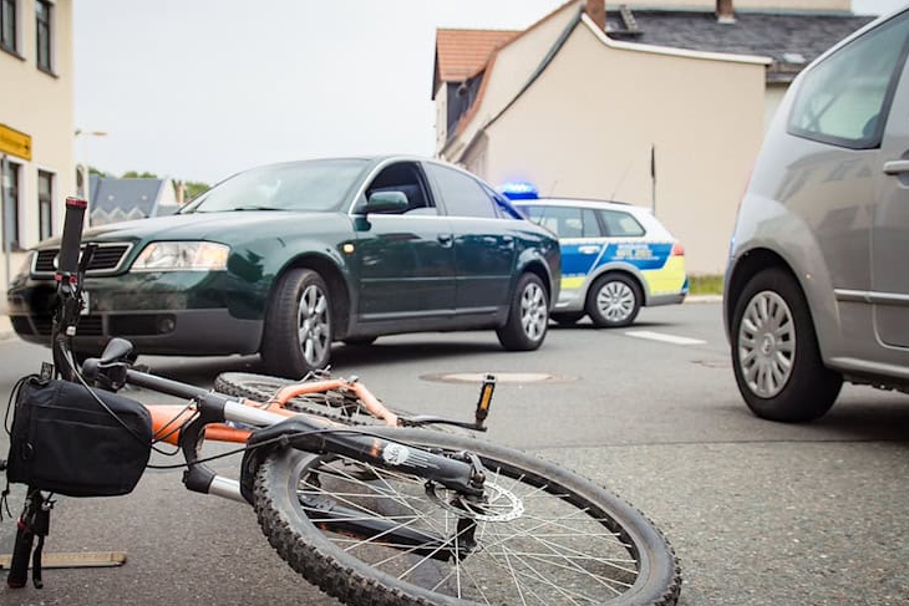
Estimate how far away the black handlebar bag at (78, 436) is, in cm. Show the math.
Edge pixels: (9, 436), (153, 436)
Actual size ≈ 32.0 cm
Size in the image = 153 - 9 = 144 px
Focal length ≈ 1020 px
Distance from the camera = focal length · actual size / size in the image = 1020 · 32.0 / 144 = 226.7 cm
